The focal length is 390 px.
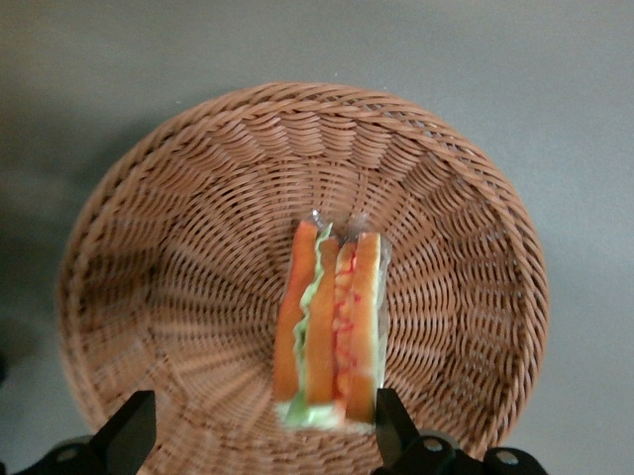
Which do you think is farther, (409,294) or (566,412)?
(566,412)

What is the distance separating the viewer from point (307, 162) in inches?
9.50

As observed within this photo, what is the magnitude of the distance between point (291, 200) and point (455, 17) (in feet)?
0.512

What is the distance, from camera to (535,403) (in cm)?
30.5

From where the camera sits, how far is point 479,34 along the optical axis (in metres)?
0.245

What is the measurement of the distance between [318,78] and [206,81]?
71 mm

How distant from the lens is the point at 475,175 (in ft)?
0.689

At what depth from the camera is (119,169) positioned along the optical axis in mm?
202

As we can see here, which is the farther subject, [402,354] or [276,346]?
[402,354]

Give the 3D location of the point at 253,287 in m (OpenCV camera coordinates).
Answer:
(-0.045, 0.031, 0.261)

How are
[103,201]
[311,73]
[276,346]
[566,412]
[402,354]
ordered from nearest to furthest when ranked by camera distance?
[276,346] → [103,201] → [311,73] → [402,354] → [566,412]

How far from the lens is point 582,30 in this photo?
0.248 m

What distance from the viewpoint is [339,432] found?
28.4 centimetres

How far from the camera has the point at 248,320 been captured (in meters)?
0.267

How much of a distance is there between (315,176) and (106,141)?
13.8cm

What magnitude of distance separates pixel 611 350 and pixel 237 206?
0.306 metres

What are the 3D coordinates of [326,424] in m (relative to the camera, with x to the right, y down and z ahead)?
(0.003, 0.075, 0.159)

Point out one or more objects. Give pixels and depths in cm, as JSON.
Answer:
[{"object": "basket", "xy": [178, 247], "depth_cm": 25.2}, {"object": "sandwich", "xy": [332, 327], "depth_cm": 17.3}]
